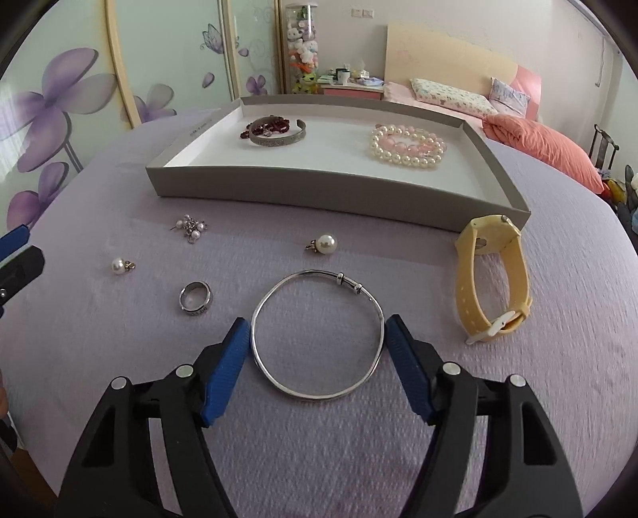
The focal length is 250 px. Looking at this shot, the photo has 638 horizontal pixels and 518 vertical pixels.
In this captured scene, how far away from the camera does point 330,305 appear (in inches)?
5.18

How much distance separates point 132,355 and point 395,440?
0.493ft

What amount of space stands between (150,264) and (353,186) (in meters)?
0.154

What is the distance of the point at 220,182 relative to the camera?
17.1 cm

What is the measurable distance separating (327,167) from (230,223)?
0.101 metres

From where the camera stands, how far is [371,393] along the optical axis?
4.00 inches

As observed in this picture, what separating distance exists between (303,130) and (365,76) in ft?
6.069

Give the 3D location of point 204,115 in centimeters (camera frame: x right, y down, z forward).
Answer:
(-20.6, -26.0, 35.6)

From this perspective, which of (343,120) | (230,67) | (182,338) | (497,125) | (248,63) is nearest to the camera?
(182,338)

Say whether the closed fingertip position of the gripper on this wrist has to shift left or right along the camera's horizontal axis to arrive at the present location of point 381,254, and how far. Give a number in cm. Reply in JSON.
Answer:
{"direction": "right", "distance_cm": 3.9}

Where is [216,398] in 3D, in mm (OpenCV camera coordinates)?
(-34, 47, 68)

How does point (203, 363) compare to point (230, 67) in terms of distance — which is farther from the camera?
point (230, 67)

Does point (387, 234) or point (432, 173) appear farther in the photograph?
point (432, 173)

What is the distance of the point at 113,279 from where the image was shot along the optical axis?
0.462 ft

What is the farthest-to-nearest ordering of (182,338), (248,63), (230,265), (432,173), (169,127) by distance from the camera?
1. (248,63)
2. (169,127)
3. (432,173)
4. (230,265)
5. (182,338)

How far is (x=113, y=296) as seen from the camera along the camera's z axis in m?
0.132

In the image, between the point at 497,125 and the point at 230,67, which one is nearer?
the point at 497,125

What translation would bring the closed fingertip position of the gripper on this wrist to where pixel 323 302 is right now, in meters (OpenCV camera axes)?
(0.002, -0.013, 0.003)

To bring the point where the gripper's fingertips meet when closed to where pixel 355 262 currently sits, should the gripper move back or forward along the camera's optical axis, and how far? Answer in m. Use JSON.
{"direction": "forward", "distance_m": 0.020}

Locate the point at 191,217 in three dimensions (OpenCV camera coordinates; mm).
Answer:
(-103, -34, 179)

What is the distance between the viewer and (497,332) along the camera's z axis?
98mm

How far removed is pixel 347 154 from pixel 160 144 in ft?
0.941

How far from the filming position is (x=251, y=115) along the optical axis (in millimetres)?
311

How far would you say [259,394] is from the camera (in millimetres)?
102

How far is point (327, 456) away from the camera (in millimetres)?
83

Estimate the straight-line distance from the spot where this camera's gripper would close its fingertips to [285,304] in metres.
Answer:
0.022

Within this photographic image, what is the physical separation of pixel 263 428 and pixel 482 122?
1705 mm
